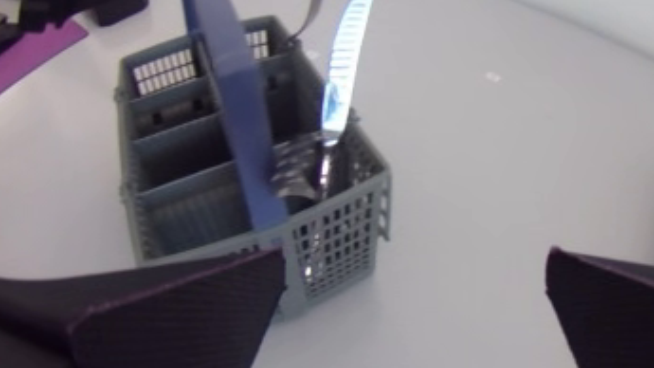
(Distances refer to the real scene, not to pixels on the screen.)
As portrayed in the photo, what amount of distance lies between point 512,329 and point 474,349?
0.035 metres

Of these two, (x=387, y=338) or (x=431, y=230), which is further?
(x=431, y=230)

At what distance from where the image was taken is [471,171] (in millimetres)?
396

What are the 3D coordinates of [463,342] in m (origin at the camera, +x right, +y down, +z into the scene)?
(0.094, 0.117, 0.287)

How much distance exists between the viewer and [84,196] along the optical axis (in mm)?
395

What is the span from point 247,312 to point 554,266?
0.072 m

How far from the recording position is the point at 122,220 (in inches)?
14.70

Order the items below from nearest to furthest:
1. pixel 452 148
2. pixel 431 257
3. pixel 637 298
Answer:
pixel 637 298 < pixel 431 257 < pixel 452 148

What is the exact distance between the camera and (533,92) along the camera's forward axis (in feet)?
1.565

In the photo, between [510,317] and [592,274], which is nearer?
[592,274]

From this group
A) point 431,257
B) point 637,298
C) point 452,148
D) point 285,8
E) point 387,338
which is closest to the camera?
point 637,298

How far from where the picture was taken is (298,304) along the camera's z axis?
0.300 m

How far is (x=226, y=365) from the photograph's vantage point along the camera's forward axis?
8.0 centimetres

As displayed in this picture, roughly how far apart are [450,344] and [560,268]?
0.735 ft

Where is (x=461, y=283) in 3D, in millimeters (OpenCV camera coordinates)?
(102, 79, 319)

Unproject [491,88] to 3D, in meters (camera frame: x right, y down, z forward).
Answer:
(0.197, -0.116, 0.484)

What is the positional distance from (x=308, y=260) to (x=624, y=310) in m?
0.216

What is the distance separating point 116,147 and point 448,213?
1.166 ft

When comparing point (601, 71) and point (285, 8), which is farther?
point (285, 8)

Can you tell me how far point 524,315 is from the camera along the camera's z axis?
295 mm

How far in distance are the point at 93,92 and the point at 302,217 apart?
0.432 meters

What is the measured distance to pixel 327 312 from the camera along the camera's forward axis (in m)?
0.312

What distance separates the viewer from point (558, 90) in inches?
18.94
